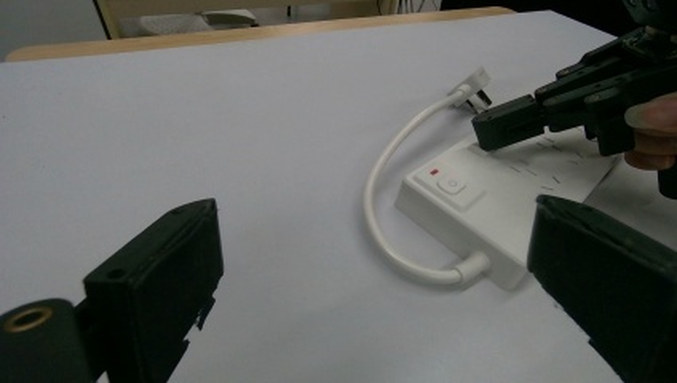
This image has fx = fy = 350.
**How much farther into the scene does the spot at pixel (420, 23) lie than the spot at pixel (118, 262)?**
452 mm

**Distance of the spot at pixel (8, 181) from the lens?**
220 mm

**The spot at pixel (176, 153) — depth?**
254 mm

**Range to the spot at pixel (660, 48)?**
199 mm

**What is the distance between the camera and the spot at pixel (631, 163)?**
231 mm

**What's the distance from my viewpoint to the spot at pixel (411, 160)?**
272 mm

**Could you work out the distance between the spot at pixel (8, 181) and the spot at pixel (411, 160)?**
273 mm

